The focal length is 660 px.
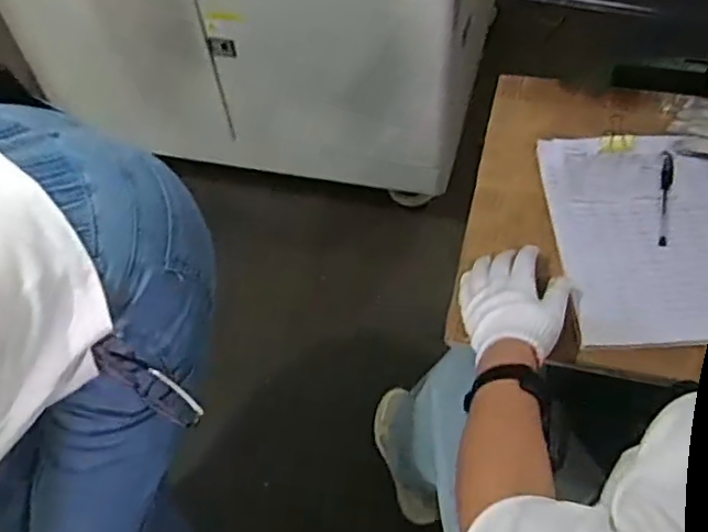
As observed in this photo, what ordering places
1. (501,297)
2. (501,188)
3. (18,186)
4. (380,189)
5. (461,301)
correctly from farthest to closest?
(380,189)
(501,188)
(461,301)
(501,297)
(18,186)

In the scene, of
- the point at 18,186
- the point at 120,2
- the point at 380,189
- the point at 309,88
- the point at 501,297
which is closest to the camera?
the point at 18,186

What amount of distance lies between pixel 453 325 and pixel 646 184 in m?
0.307

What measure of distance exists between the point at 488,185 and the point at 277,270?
781mm

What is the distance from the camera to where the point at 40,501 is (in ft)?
2.057

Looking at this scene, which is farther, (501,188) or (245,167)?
(245,167)

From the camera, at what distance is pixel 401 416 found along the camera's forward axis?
3.516ft

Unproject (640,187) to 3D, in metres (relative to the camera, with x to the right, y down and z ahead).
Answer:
(0.347, -0.095, 0.794)

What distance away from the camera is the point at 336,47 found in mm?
1258

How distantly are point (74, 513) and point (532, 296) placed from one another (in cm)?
49.9

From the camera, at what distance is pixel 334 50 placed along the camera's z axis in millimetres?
1263

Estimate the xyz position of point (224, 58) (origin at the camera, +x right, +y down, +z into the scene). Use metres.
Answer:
(-0.258, -0.414, 1.309)

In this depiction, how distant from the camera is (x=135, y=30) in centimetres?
124.5

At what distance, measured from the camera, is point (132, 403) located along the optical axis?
0.609m

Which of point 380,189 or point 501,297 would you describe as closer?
point 501,297

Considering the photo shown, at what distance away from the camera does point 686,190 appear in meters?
0.777

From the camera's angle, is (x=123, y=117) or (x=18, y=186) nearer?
(x=18, y=186)

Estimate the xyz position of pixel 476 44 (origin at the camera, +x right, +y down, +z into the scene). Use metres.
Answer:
(0.228, -0.412, 1.220)

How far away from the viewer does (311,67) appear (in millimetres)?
1302

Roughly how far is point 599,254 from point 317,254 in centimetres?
86.9

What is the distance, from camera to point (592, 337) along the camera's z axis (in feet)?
2.220

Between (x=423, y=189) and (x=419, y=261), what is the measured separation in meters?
0.171

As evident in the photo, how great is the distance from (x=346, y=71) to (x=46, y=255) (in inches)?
35.99
